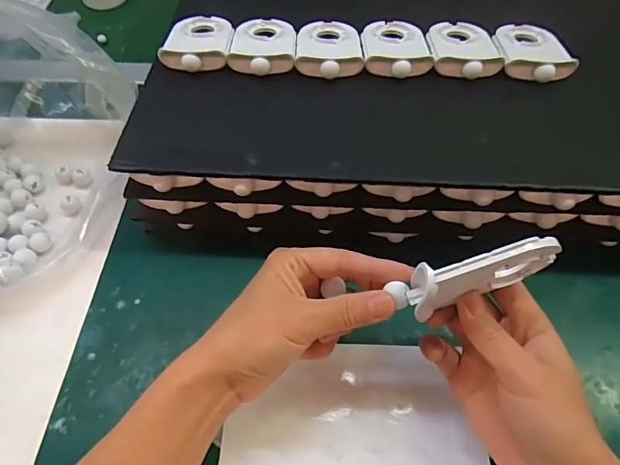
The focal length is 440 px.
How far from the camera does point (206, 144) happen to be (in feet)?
1.127

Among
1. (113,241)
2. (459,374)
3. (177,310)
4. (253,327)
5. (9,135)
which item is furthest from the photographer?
(9,135)

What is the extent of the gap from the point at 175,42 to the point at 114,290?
0.748 ft

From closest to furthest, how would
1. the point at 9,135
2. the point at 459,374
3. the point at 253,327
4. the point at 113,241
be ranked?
the point at 253,327, the point at 459,374, the point at 113,241, the point at 9,135

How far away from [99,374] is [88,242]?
0.395 feet

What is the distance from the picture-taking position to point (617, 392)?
31.2 cm

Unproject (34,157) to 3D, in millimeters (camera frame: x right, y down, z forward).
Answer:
(-275, -75, 439)

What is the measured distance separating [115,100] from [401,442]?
1.277 ft

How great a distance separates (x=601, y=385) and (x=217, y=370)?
0.889 feet

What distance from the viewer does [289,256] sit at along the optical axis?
271 millimetres

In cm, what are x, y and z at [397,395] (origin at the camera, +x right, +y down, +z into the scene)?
(6.1, 11.4, 30.7)

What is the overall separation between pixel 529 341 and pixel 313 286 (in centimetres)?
13.2

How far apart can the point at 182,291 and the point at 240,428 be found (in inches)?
4.83

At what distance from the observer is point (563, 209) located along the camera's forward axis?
32.3 cm

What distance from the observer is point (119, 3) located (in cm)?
64.5

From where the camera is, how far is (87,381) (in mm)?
315

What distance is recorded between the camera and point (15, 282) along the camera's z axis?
1.133 ft

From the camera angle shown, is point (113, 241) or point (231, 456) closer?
point (231, 456)

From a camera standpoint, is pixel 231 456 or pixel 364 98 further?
pixel 364 98

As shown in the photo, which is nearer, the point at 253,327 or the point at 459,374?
the point at 253,327

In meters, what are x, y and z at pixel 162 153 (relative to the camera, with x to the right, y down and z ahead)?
(-0.113, -0.061, 0.337)

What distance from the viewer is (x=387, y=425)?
295 millimetres

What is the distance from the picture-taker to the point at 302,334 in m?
0.246
